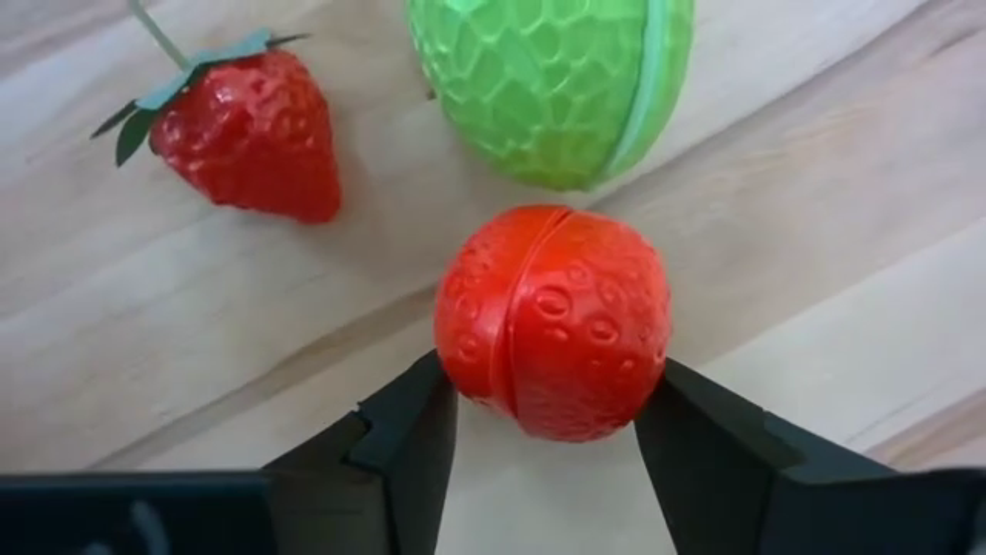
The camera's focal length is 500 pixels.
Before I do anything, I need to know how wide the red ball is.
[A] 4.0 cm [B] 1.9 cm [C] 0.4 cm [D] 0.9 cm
A
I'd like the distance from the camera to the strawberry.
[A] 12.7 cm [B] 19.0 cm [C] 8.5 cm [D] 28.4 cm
C
